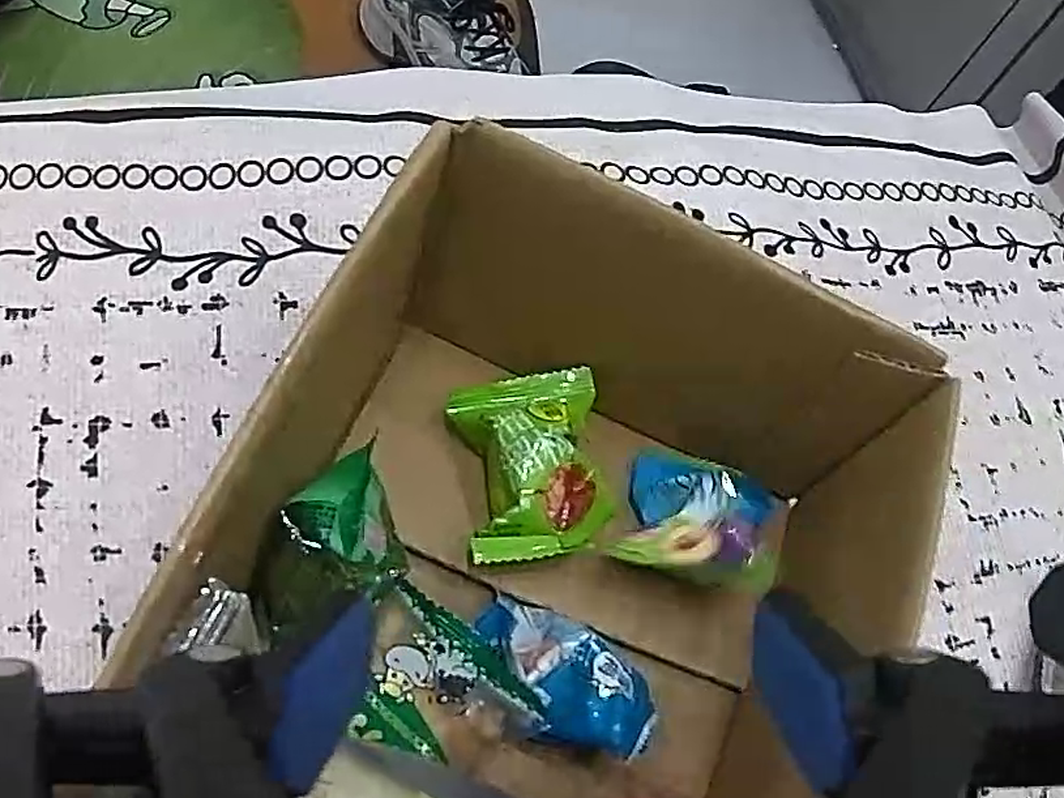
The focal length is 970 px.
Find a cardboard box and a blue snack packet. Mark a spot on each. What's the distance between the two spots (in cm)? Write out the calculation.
Cardboard box: pixel (498, 257), depth: about 27.3 cm
Blue snack packet: pixel (599, 705), depth: about 24.2 cm
Gap in the image plane: about 12.2 cm
Depth gap = 27.3 - 24.2 = 3.1 cm
Total distance = sqrt(gap in the image plane^2 + depth gap^2) = sqrt(12.2^2 + 3.1^2) = 12.6 cm
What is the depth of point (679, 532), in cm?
27.3
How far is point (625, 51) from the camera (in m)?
1.154
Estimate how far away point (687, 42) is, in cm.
120.4
